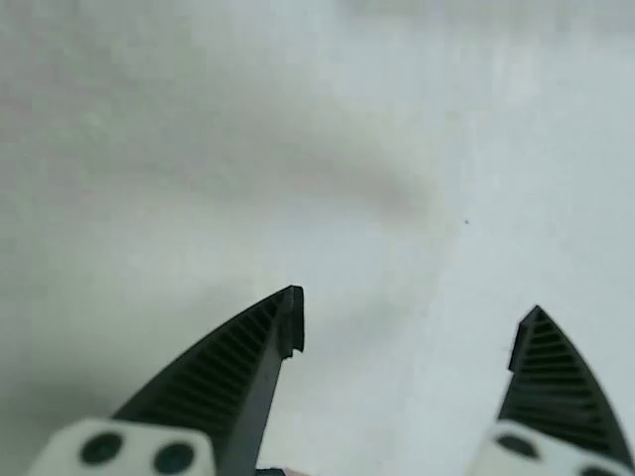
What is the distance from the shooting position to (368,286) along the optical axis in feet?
0.536

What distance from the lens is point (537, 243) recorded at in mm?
157

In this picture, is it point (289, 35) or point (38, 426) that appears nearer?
point (289, 35)

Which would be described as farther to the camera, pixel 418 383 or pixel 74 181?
pixel 418 383

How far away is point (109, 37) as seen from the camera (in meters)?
0.136

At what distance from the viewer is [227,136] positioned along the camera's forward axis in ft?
0.477

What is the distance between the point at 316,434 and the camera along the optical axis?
0.187m

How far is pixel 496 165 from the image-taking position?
148mm

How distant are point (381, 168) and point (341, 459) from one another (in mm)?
126

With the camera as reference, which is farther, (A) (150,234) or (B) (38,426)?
(B) (38,426)

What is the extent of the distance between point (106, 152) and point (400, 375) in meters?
0.134

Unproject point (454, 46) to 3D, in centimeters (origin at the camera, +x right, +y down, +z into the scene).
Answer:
(3.8, -5.8, 13.5)

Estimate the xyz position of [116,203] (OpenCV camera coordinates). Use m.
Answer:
(-0.072, -0.012, 0.154)

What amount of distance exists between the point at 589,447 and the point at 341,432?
0.414ft

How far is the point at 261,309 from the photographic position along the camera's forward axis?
0.118 metres

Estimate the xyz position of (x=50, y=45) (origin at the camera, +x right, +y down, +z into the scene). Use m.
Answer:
(-0.085, -0.059, 0.137)

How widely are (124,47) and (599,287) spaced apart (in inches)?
7.06

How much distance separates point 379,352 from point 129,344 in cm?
9.6

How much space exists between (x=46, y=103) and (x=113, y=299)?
0.071 m

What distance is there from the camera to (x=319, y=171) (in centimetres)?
14.9

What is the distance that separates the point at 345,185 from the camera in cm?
15.1

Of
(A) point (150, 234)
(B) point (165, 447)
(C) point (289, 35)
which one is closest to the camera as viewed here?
(B) point (165, 447)

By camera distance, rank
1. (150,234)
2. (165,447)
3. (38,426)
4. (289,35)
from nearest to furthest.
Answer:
(165,447), (289,35), (150,234), (38,426)
